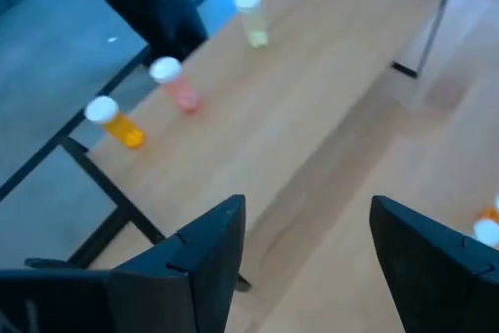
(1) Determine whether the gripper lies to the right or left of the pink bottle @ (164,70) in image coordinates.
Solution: right
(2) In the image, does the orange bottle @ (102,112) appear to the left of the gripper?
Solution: yes
